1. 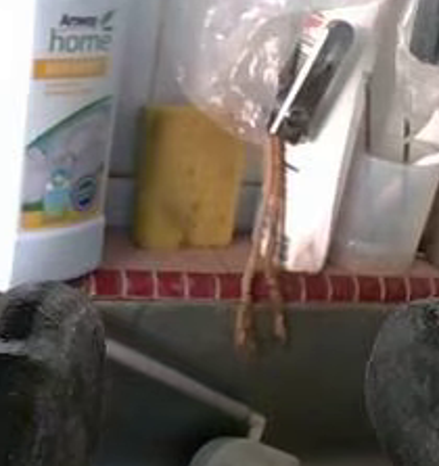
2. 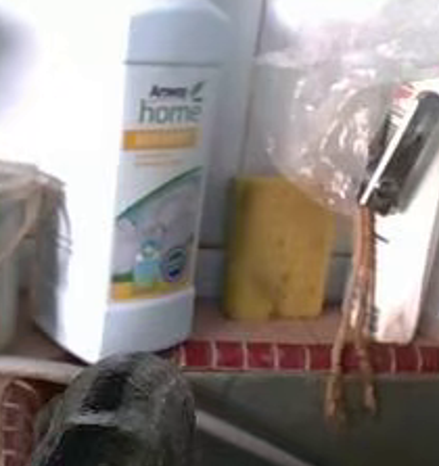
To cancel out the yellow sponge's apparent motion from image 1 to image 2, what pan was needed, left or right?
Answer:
right
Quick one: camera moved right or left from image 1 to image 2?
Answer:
left
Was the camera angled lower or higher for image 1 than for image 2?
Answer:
lower
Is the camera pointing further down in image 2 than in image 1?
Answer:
no
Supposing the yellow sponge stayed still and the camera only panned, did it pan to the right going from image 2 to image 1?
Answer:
yes
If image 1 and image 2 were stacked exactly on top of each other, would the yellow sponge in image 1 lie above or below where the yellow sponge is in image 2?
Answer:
above
